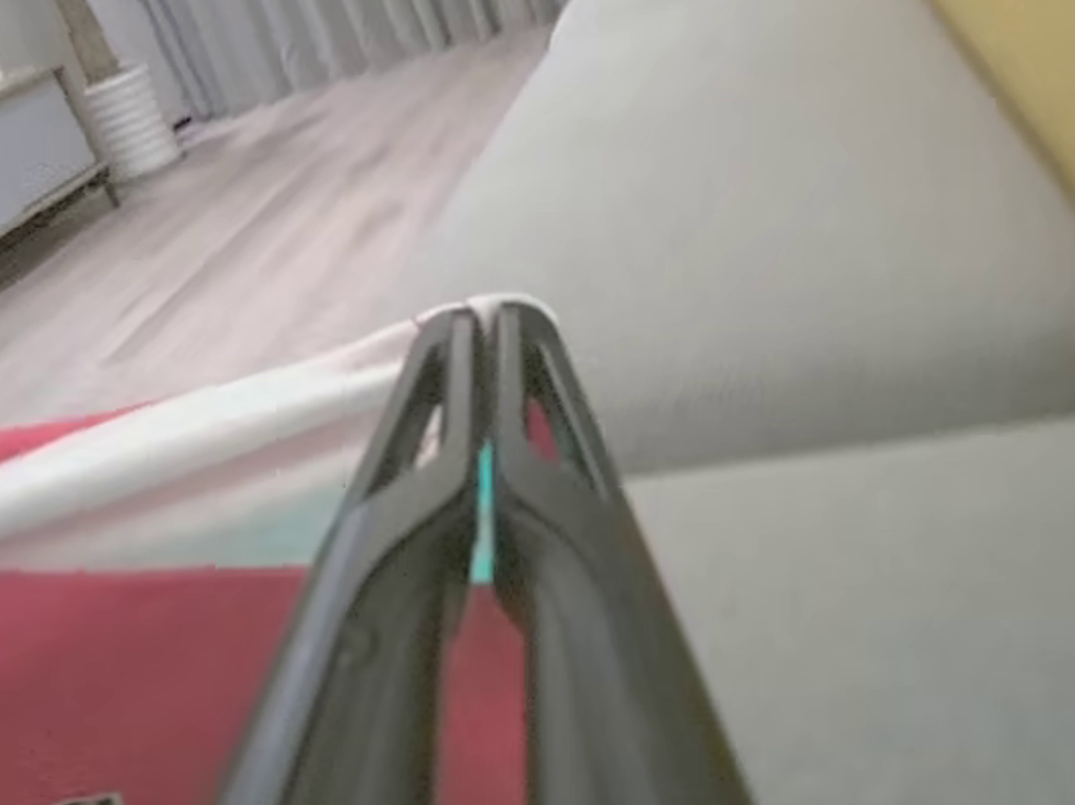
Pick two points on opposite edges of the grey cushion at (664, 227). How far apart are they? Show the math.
Real size ≈ 53.4 cm
Opposite edges: (406, 265), (1046, 173)
Apparent size = √((1046 - 406)² + (265 - 173)²) = 647 px
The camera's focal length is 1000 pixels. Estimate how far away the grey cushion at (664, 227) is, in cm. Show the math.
Distance = focal length · real size / apparent size = 1000 · 53.4 / 647 = 82.5 cm
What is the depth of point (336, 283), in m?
2.00
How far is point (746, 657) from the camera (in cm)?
37.5
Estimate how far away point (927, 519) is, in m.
0.42
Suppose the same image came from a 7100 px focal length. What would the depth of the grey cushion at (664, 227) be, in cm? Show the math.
Distance = focal length · real size / apparent size = 7100 · 53.4 / 647 = 586.0 cm
